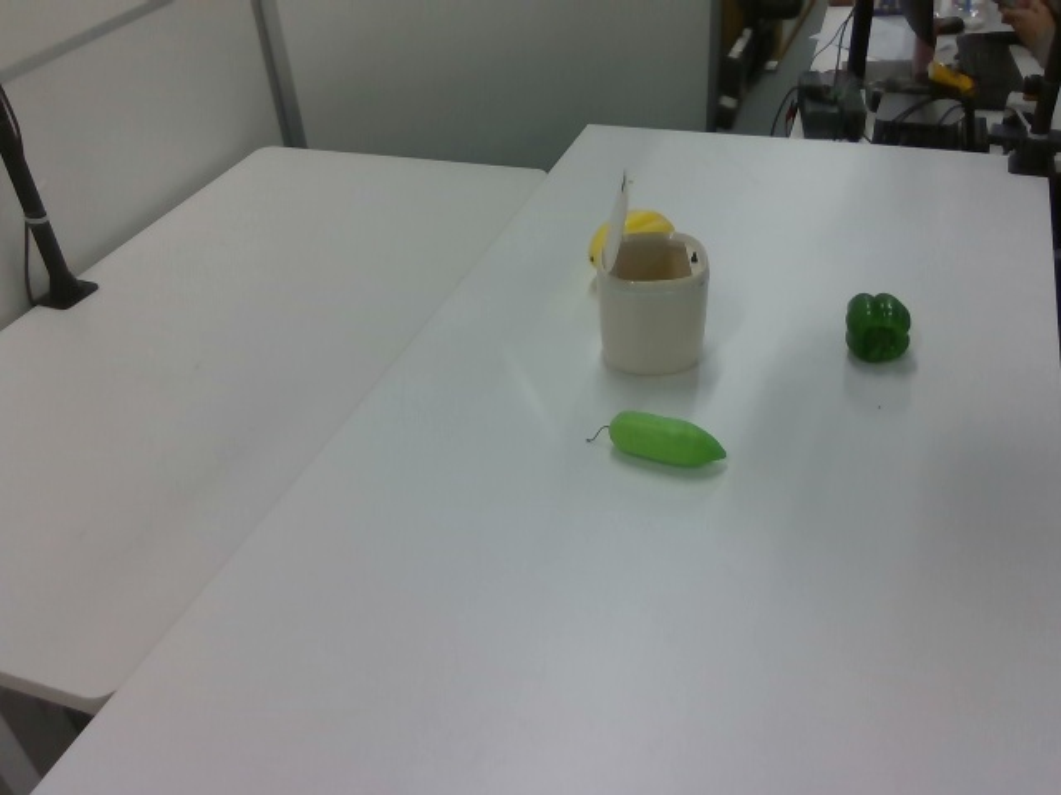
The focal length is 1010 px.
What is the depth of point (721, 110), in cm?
109.9
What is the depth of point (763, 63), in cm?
107.6
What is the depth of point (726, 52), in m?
1.023
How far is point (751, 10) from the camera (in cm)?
101.5
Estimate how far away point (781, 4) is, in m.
1.006
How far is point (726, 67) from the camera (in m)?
1.036
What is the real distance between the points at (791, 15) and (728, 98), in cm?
10.7
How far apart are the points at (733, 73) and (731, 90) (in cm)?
2.7
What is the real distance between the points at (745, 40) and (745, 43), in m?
0.004
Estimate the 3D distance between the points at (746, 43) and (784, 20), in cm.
4.3
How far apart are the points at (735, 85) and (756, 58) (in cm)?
3.3
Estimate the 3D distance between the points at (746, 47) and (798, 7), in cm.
6.1
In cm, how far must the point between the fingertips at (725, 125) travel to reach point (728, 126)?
1.0
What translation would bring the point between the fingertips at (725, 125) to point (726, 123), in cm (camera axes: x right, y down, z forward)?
-0.1, 0.2, -1.5
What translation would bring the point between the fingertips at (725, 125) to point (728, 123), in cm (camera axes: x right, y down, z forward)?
0.0, 0.3, -1.7
